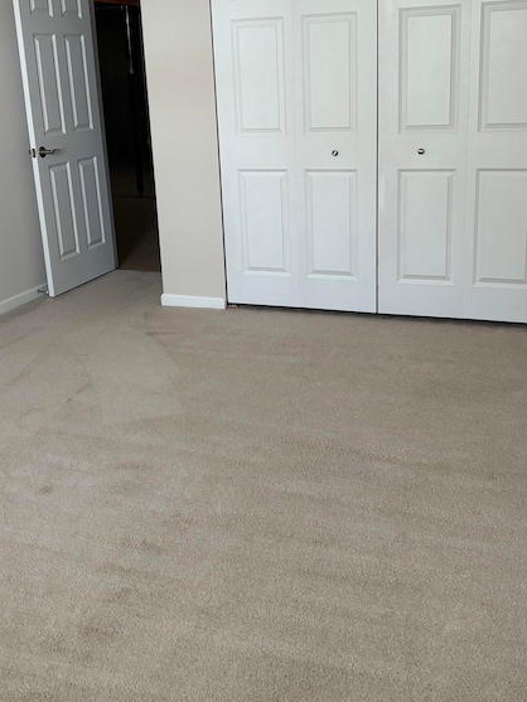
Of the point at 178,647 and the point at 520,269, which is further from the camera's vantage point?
the point at 520,269

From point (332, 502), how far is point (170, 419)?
37.3 inches

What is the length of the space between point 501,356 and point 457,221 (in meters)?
0.79

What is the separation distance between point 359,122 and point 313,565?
2646 millimetres

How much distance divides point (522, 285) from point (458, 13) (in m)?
1.45

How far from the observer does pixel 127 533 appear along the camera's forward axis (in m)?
2.64

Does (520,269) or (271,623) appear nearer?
(271,623)

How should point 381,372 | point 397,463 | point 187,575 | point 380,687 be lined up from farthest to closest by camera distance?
point 381,372 > point 397,463 > point 187,575 > point 380,687

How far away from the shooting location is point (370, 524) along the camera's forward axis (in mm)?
2641

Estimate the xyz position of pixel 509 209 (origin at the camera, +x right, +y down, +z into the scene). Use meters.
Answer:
(1.29, -0.74, 4.13)

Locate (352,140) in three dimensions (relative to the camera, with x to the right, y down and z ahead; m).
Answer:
(0.49, -1.16, 4.31)

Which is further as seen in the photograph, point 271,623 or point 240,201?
point 240,201

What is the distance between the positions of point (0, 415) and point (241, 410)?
42.4 inches

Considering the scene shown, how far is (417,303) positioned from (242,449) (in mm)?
1779

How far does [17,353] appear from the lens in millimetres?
4297

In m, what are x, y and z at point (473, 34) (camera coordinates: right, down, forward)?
(1.06, -1.59, 3.91)

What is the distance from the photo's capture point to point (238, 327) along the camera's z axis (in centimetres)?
457

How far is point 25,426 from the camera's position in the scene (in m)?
3.43

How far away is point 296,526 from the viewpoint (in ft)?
8.68

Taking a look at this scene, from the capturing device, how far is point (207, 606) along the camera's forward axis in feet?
7.49

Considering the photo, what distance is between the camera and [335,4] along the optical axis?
13.5 feet

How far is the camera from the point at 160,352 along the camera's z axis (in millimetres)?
4228

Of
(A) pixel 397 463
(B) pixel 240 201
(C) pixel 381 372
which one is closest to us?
(A) pixel 397 463
